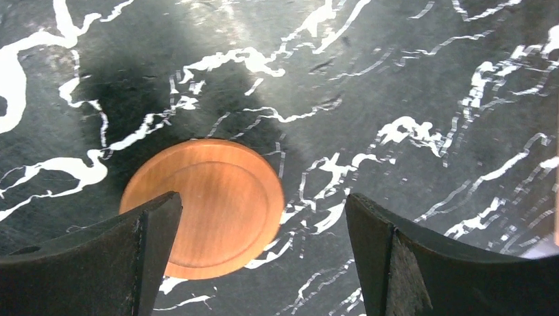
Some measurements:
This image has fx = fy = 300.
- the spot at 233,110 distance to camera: 15 cm.
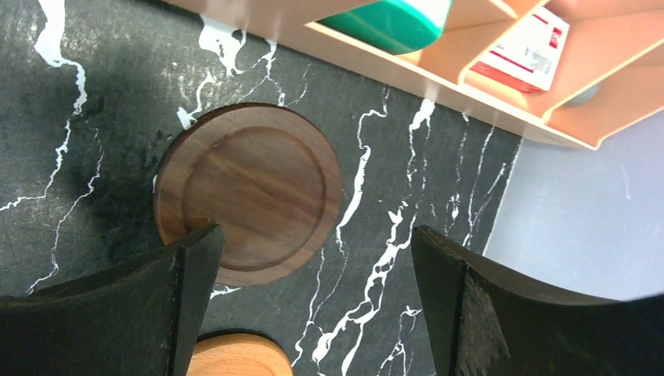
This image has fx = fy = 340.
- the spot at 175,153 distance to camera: 14 cm.
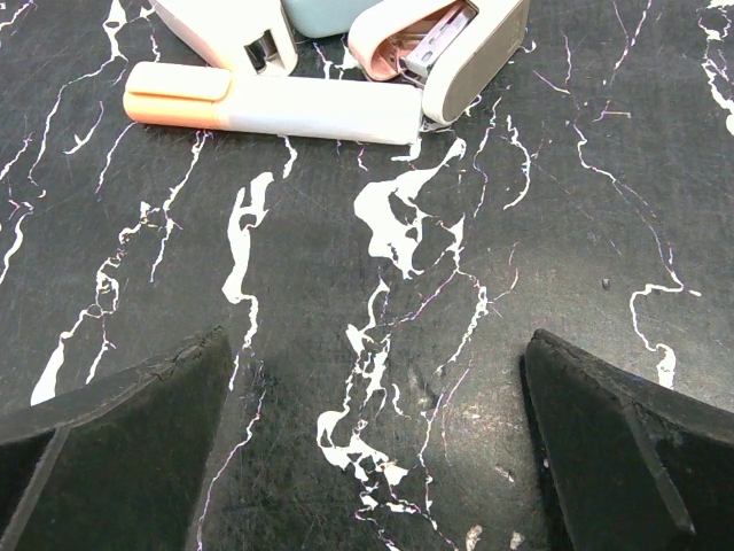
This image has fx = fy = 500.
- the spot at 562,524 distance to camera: 13 cm.
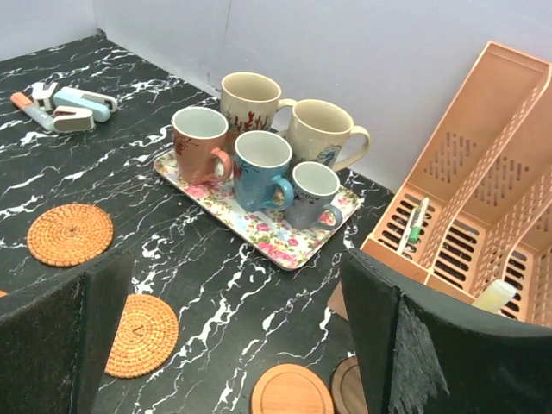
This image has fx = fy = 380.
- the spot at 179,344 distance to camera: 42 cm.
